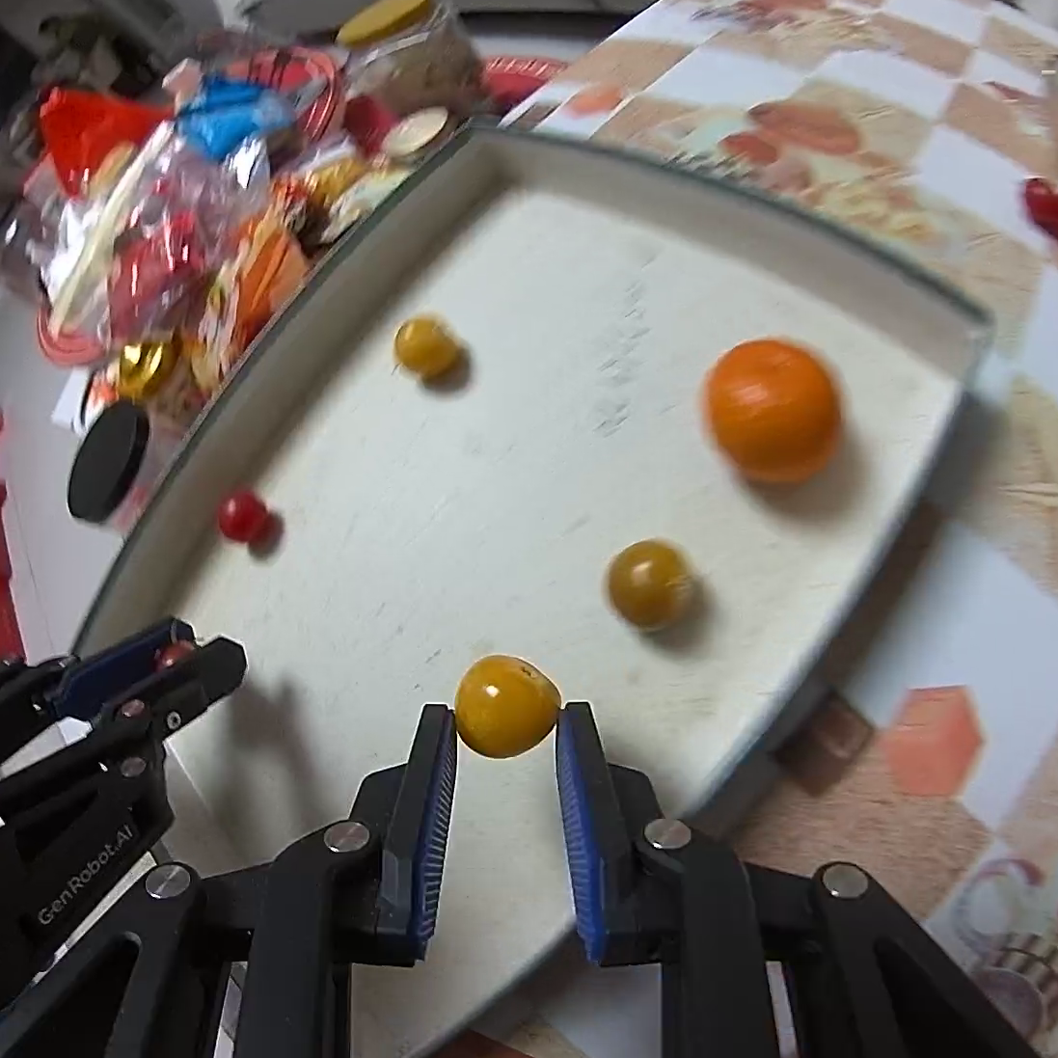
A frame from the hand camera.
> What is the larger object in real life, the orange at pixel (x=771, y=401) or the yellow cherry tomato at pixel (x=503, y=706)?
the orange
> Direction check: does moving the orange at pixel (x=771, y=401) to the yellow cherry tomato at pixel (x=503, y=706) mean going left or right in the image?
left
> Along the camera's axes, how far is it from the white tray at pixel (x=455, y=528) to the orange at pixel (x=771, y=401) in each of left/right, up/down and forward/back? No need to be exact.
right: 78 mm; up: 26 mm; back: 59 mm
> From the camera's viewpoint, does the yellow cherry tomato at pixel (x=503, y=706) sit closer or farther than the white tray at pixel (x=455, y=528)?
closer
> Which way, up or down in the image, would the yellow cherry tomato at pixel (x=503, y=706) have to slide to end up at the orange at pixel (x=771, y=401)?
up
